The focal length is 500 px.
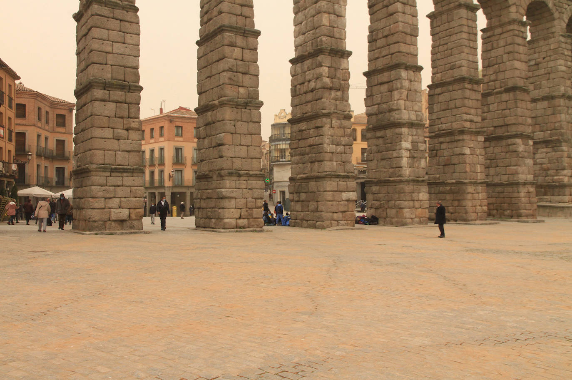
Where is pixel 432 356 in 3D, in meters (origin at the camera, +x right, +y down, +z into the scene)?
(1.04, 1.18, 3.52)

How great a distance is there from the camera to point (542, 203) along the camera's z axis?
88.9 ft

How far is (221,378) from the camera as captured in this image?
3.07 meters

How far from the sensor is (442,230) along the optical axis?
560 inches

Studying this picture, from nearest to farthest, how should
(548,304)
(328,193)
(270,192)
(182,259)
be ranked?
(548,304) < (182,259) < (328,193) < (270,192)

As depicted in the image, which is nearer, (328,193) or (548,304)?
(548,304)

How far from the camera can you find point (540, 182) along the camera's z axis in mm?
27312

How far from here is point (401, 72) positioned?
19172mm

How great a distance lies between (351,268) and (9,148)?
32.7 meters

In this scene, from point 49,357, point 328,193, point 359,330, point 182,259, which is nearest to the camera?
point 49,357

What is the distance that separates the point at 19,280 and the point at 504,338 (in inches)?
220

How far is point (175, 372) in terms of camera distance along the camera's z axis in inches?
124

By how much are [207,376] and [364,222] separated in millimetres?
17666

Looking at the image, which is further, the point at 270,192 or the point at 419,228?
the point at 270,192

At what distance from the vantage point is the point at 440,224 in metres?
14.3

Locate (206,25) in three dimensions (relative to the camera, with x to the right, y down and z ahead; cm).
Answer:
(-269, -556, 1675)

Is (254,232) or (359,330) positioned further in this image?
(254,232)

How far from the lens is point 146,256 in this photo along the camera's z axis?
353 inches

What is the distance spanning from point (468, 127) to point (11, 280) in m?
19.3

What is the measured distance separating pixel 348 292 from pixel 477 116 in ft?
60.1

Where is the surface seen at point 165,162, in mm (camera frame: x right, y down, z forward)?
(-11696, -2707, 48219)

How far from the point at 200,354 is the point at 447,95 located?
2069cm

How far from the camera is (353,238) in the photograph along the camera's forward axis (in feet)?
45.6
